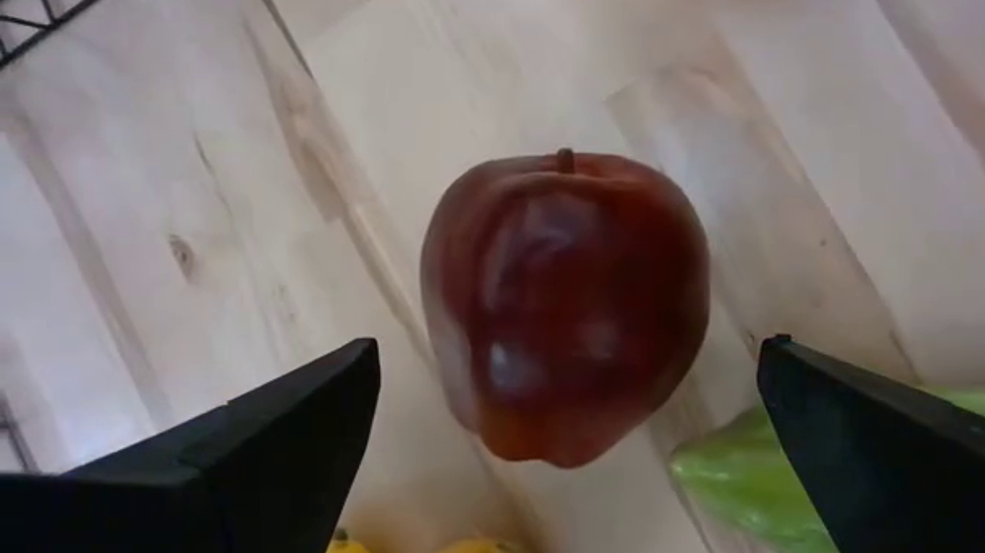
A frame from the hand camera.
Query: Where's the dark red apple at pixel (566, 280) relative to you, gripper frame, all three ways?
Result: left: 0.001 m, up: 0.015 m, forward: 0.007 m
